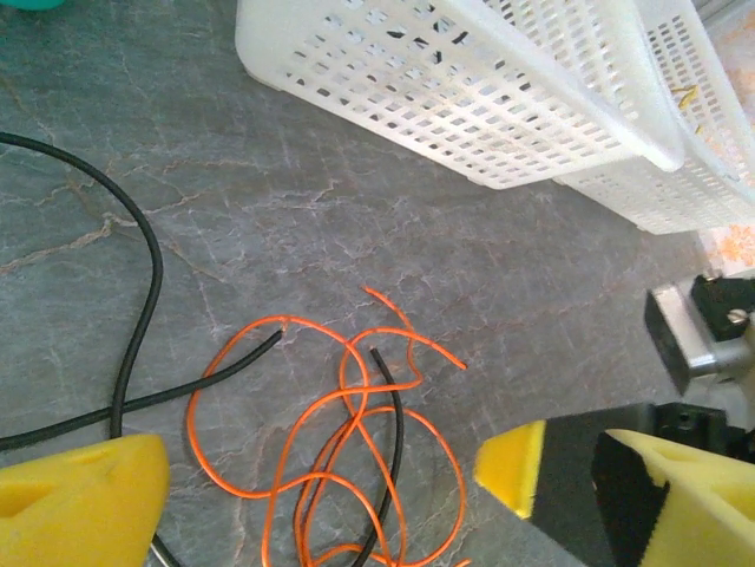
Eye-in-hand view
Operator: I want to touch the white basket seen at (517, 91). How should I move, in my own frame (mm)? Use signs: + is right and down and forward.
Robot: (+60, -60, +148)
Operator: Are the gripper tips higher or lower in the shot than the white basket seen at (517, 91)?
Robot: lower
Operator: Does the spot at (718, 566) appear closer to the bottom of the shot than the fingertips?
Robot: yes
